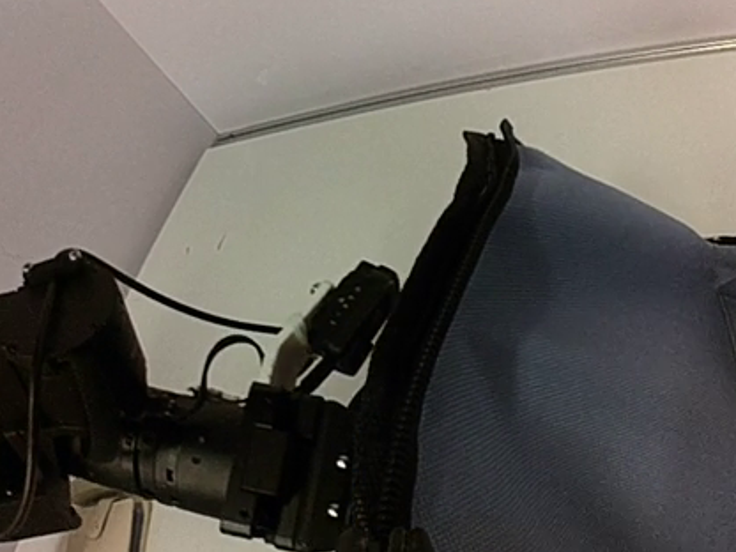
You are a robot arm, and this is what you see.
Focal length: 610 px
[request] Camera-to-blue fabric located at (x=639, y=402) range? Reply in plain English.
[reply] Somewhere near 29.3cm.
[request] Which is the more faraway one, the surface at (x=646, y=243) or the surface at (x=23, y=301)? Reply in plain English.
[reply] The surface at (x=646, y=243) is further away.
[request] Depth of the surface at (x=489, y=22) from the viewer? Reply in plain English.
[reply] About 62.5cm.
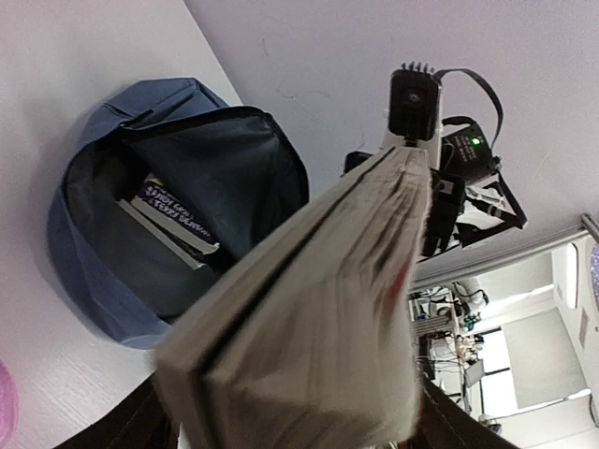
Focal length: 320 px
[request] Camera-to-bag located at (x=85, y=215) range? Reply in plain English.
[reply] Somewhere near 27.6cm.
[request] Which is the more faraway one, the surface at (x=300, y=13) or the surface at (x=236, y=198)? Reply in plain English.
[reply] The surface at (x=300, y=13) is further away.
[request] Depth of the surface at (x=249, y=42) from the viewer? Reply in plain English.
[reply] About 69.1cm.
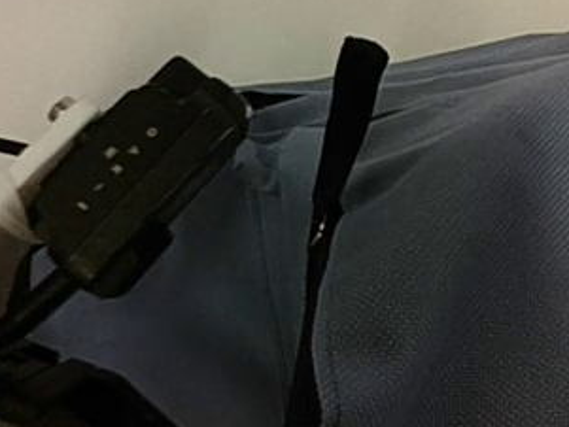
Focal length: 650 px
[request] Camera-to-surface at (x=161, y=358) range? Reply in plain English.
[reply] Somewhere near 25.2cm.
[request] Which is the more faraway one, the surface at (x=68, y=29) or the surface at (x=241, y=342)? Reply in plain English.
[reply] The surface at (x=68, y=29) is further away.
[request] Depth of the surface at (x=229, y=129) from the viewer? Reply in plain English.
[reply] About 13.8cm.
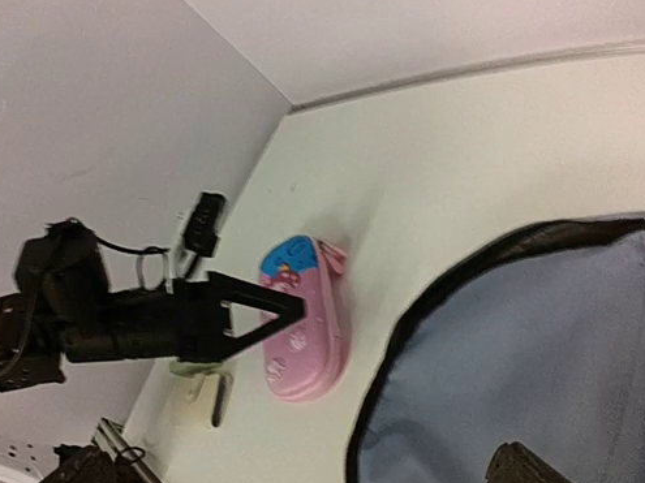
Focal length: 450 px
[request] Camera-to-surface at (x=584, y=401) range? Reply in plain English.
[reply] Somewhere near 24.4cm.
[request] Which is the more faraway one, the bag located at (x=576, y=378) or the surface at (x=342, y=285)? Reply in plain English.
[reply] The surface at (x=342, y=285) is further away.
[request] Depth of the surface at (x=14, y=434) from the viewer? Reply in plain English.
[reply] About 59.0cm.
